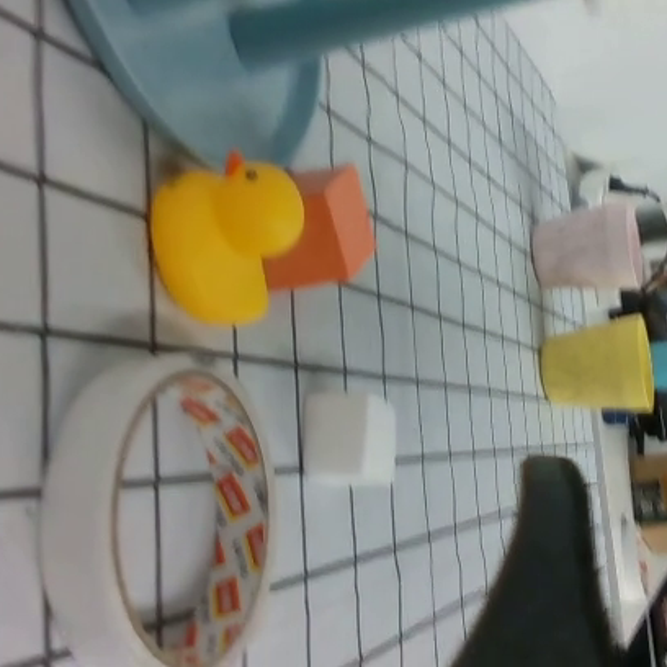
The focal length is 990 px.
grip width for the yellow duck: 4.2 cm
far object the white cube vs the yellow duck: The white cube
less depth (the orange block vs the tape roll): The tape roll
